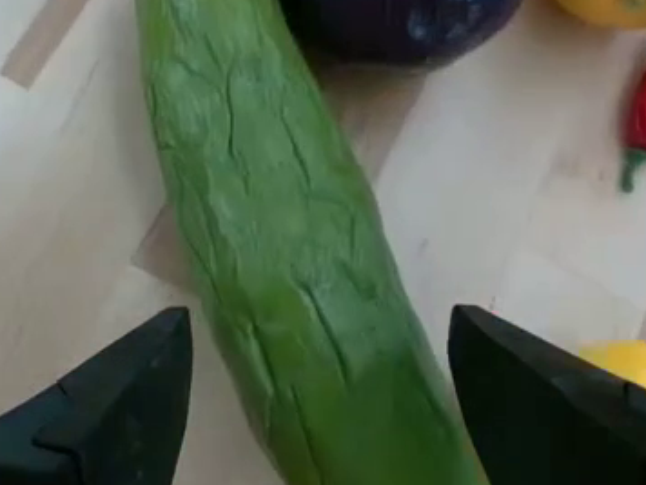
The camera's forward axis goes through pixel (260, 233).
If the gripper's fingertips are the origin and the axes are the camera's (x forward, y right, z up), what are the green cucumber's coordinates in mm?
[6, -7, 12]

